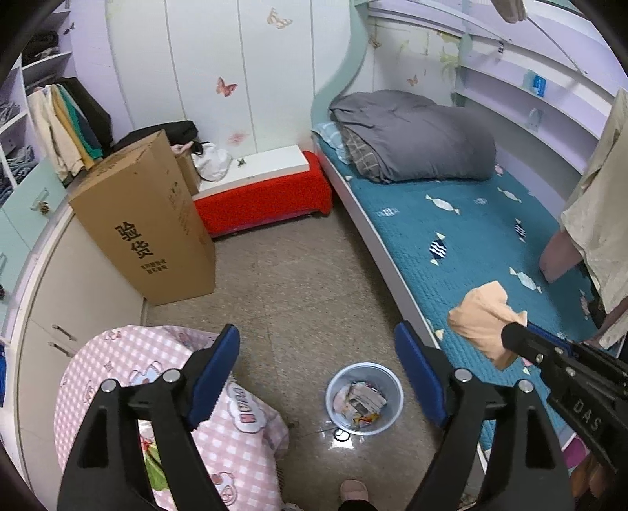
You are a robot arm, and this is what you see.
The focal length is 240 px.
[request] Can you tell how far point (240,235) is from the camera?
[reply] ~152.1 cm.
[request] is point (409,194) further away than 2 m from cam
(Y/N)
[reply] N.
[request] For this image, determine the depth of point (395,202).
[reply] ~98.2 cm.
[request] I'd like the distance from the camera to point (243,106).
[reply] ~118.7 cm.
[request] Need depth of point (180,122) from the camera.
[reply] ~105.2 cm.
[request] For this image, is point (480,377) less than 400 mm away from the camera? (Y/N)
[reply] N.
